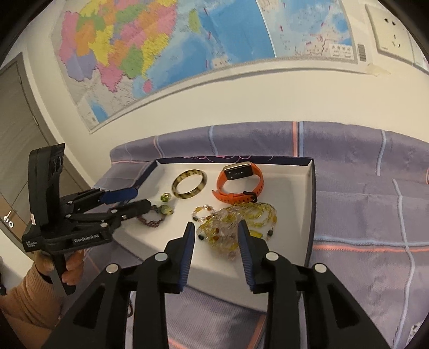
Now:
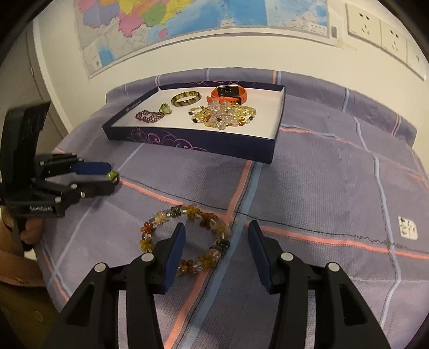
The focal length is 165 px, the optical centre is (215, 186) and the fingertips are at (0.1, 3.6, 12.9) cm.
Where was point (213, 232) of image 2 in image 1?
out of view
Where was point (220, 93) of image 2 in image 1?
[229, 176]
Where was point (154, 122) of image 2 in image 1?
[155, 227]
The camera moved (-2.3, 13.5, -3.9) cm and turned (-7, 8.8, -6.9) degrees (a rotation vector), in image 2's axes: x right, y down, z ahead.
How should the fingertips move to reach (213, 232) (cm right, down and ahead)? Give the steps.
In image 1: out of view, so can't triangulate
Depth ≈ 12.7 cm
Right of the camera ≈ -0.2 cm
Down from the camera ≈ 3.7 cm
From the fingertips = (right, down, depth) − fingertips = (-0.2, 3.7, 12.7) − (0.1, 3.6, 12.9) = (-0.3, 0.1, -0.2) cm
Is that point where the fingertips would close? yes
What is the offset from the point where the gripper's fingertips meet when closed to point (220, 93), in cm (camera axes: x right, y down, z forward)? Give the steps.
In image 1: (229, 176)
Lens distortion: too large to triangulate
Depth ≈ 28.1 cm
Right of the camera ≈ 1.0 cm
Down from the camera ≈ -17.8 cm
From the fingertips = (right, down, depth) − fingertips = (1.0, -17.8, 28.1) − (0.1, 3.6, 12.9) = (0.9, -21.4, 15.2) cm
Is that point where the fingertips would close? no
